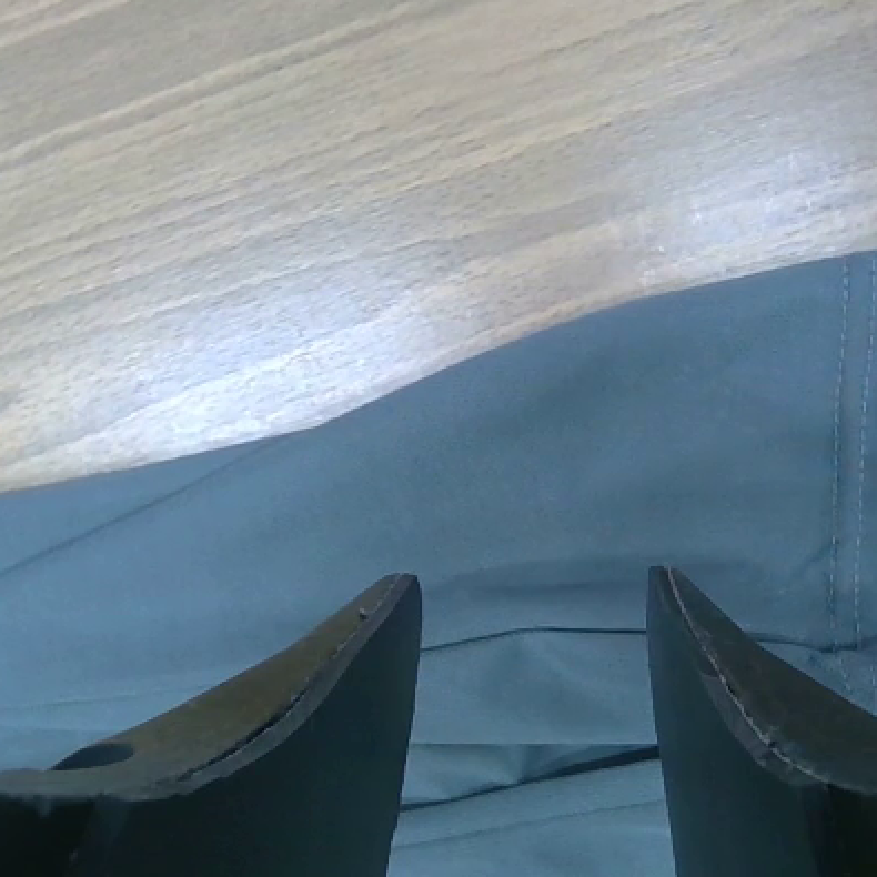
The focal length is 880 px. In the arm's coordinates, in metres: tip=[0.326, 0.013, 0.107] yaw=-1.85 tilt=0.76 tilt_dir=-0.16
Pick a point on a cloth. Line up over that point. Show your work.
Cloth: at (751, 434)
Where the gripper would land: (576, 517)
Offset right in the picture ≈ 0.045 m
Offset up in the picture ≈ 0.022 m
Picture right, in the arm's axes = (cos(yaw), sin(yaw)) = (cos(-1.85), sin(-1.85)) = (-0.276, -0.961)
Picture up, in the arm's axes = (-sin(yaw), cos(yaw)) = (0.961, -0.276)
Move = offset right * picture right + offset up * picture up = 0.045 * (-0.276, -0.961) + 0.022 * (0.961, -0.276) = (0.009, -0.049) m
New position = tip + move = (0.326, 0.013) + (0.009, -0.049) = (0.335, -0.036) m
Distance to move = sqrt(0.009^2 + (-0.049)^2) = 0.050 m
Already lined up (within 0.02 m)? 0.050 >= 0.02, so no
